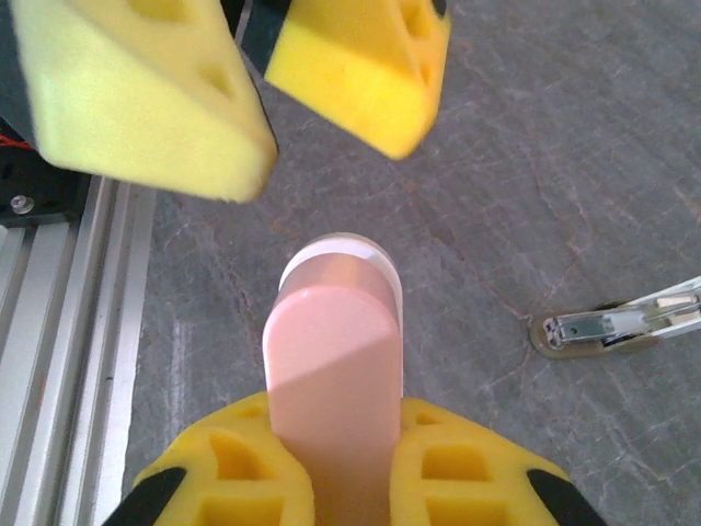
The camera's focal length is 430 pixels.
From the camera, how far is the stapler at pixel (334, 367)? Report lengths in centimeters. 6.6cm.
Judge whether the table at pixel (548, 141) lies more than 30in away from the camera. Nope.
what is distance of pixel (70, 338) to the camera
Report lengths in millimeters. 260mm.
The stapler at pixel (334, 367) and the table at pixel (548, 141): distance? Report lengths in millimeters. 336mm.
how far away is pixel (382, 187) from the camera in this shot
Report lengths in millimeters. 318mm.
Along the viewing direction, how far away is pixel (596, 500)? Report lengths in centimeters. 21.9cm.
